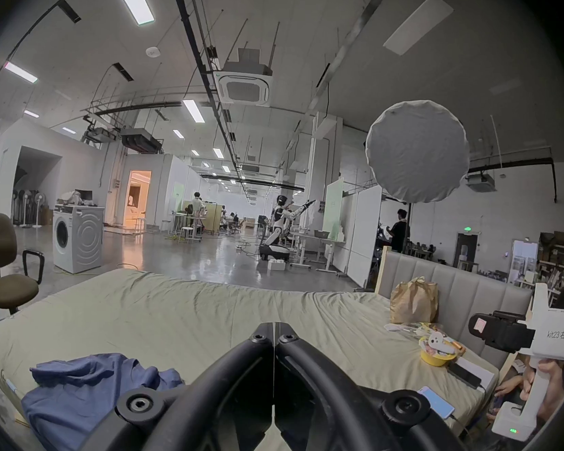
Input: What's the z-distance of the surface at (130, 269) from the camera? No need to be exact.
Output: 3 ft.
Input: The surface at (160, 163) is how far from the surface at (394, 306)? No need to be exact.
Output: 26 ft.
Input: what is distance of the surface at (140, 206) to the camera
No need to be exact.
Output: 20 ft.
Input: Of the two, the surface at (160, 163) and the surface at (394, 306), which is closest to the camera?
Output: The surface at (394, 306).
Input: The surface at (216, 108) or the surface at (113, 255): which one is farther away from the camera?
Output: The surface at (216, 108).
